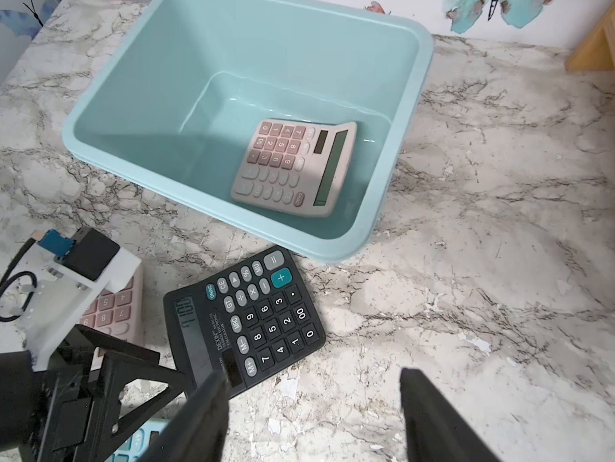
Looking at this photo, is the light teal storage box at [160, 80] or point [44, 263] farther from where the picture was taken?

It's the light teal storage box at [160, 80].

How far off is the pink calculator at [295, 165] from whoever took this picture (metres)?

Its depth is about 0.355 m.

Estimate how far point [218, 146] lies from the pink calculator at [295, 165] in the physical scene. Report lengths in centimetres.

Somewhere around 11.9 cm.

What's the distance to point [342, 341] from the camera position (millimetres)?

It's 311 mm away.

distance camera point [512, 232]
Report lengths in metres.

It's about 0.325 m away.

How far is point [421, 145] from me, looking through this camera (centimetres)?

Approximately 36.8 cm.

